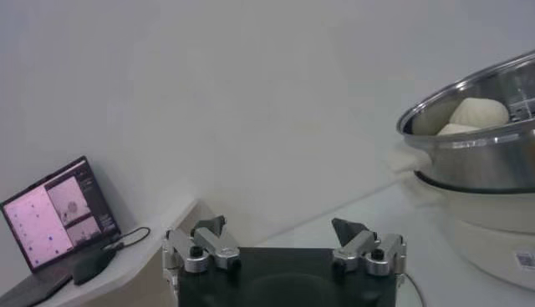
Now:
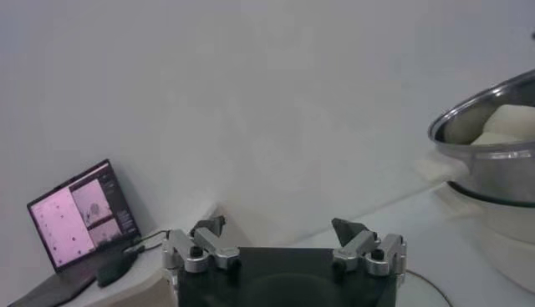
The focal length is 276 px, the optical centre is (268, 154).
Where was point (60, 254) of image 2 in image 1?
[36, 254]
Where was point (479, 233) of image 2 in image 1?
[443, 220]
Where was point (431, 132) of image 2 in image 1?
[400, 125]
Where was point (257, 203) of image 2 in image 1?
[238, 198]
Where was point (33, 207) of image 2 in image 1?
[5, 206]
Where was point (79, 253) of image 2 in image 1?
[57, 252]
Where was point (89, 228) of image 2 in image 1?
[66, 226]
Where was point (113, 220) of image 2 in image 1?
[91, 218]
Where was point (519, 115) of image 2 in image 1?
[480, 108]
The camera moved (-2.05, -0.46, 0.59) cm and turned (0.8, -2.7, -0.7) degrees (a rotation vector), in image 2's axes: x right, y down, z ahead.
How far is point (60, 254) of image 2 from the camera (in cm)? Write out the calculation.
Same point in image 1: (36, 254)
Lens distortion: small
With the camera's turn undone = (36, 254) rotated by (-0.8, 2.7, 0.7) degrees = (55, 252)
Parallax in x = 55 − 60 = -5 px, too small to triangulate
Depth by eye ≈ 90.2 cm
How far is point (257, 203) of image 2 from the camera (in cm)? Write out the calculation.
Same point in image 1: (238, 198)
Lens distortion: small
With the camera's turn undone = (238, 198) rotated by (-0.8, 2.7, 0.7) degrees = (250, 201)
Parallax in x = 250 − 257 = -7 px, too small to triangulate
Depth by eye ≈ 79.3 cm
